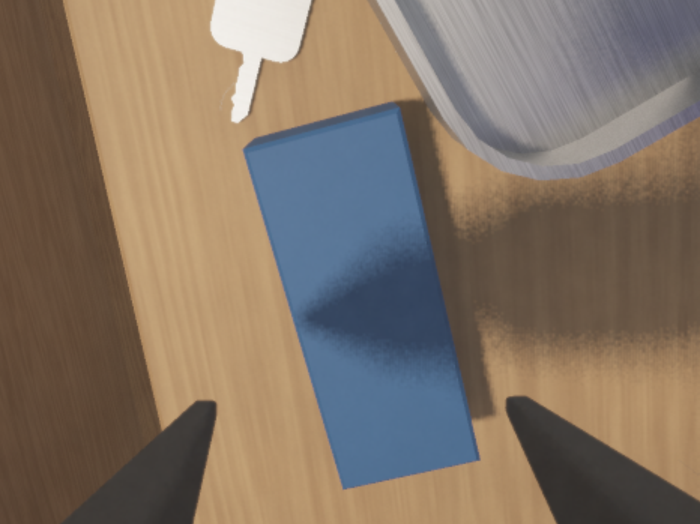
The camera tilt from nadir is 17 deg.
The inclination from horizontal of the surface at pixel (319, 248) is 0 deg.
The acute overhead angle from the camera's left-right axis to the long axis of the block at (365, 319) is 76 deg.
